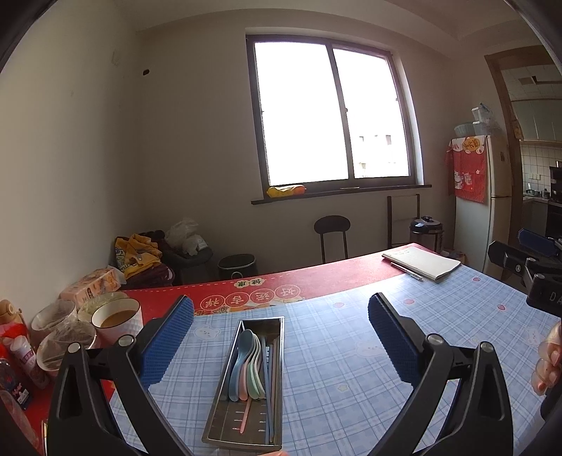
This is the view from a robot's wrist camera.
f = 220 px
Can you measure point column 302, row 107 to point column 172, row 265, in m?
1.400

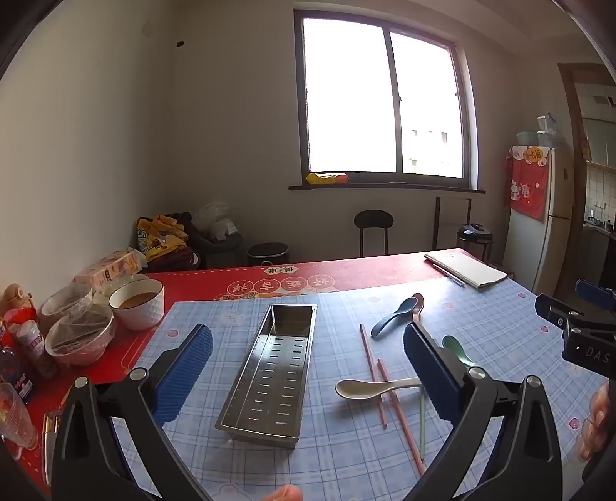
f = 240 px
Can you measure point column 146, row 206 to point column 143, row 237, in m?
0.229

